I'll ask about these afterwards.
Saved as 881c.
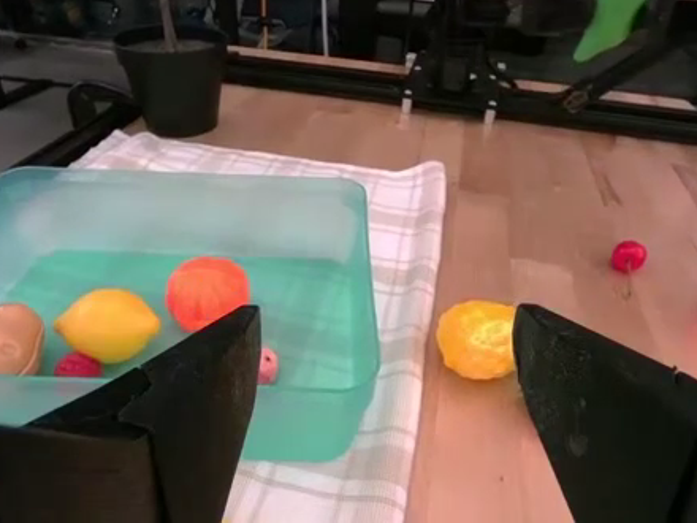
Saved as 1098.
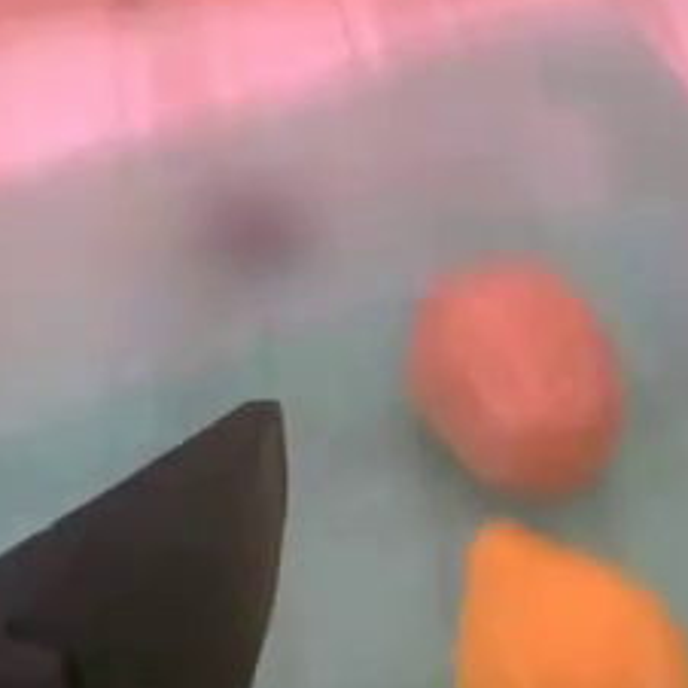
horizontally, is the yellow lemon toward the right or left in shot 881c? left
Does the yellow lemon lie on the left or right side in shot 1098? right
